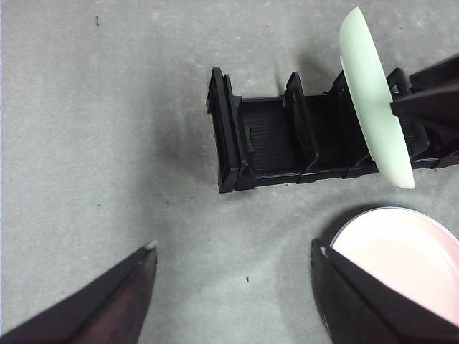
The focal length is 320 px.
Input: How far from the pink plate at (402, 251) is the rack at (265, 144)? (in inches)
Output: ~8.4 in.
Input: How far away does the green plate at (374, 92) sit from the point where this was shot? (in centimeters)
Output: ~28.0 cm.
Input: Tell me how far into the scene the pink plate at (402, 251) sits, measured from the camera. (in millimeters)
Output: ~401 mm.
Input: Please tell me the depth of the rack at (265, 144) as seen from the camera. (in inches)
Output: ~16.2 in.
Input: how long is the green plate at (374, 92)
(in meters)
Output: ~0.174 m.
